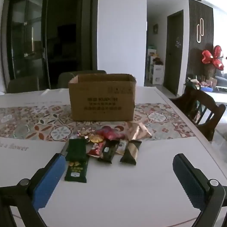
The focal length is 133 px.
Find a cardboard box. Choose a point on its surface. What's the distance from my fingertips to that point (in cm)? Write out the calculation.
Where the fingertips would meet: pixel (120, 151), depth ≈ 12.9 cm
Cardboard box: pixel (102, 97), depth ≈ 44.3 cm
Ahead = object depth - fingertip depth = 44.3 - 12.9 = 31.4 cm
Right of the fingertips ≈ -5.8 cm
Down from the fingertips ≈ -9.4 cm
Total distance = √(ahead² + right² + down²) = √(31.4² + (-5.8)² + (-9.4)²) = 33.3 cm
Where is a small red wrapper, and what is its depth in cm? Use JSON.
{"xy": [95, 149], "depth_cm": 33.6}
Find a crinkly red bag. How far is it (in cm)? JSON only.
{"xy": [109, 133], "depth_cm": 38.7}
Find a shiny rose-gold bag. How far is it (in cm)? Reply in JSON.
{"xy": [137, 131], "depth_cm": 39.1}
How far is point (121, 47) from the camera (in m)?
1.449
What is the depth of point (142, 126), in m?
0.399
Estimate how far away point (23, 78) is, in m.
0.862
